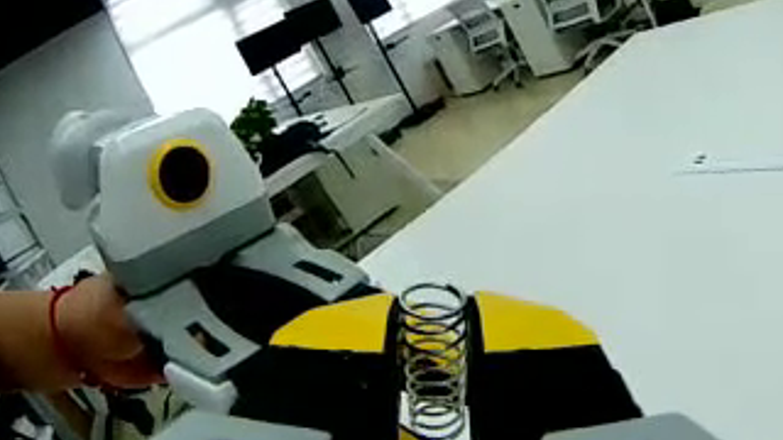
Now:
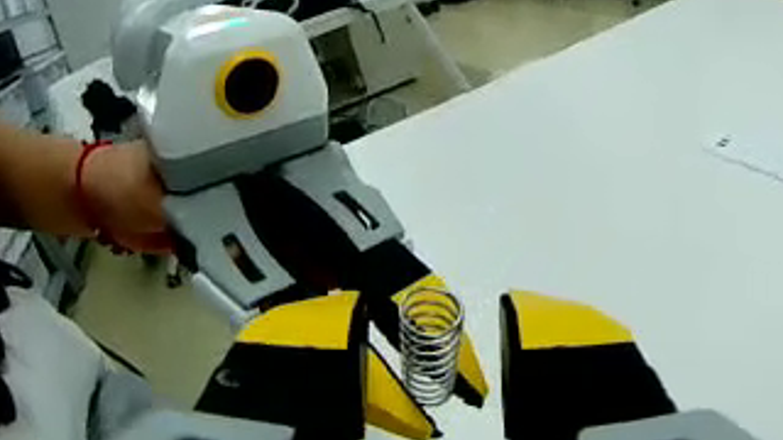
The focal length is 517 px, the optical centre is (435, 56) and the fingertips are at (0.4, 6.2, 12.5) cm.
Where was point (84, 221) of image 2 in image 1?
[67, 366]
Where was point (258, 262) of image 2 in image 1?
[222, 339]
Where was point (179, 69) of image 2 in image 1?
[114, 171]
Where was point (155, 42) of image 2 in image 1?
[92, 157]
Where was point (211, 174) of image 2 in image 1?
[168, 272]
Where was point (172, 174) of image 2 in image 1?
[129, 278]
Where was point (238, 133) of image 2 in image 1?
[185, 225]
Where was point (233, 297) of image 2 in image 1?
[202, 374]
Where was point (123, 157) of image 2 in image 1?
[89, 289]
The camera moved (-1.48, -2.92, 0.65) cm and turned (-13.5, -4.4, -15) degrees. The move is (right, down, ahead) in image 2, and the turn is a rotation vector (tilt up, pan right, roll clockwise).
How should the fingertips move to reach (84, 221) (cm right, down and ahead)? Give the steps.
In image 1: (67, 366)
Lens distortion: too large to triangulate
Estimated depth ~ 24.0 cm
Right of the camera ~ -20.5 cm
Down from the camera ~ 9.7 cm
Offset = (right, down, depth) - fingertips = (-20.5, 9.7, 24.0) - (0.4, 6.2, 12.5) = (-20.9, 3.5, 11.5) cm
Between the fingers? no
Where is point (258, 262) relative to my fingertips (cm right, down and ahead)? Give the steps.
In image 1: (222, 339)
Lens distortion: too large to triangulate
Estimated depth ~ 16.4 cm
Right of the camera ~ -6.2 cm
Down from the camera ~ 7.3 cm
Offset = (right, down, depth) - fingertips = (-6.2, 7.3, 16.4) - (0.4, 6.2, 12.5) = (-6.6, 1.1, 3.9) cm
Between the fingers? no
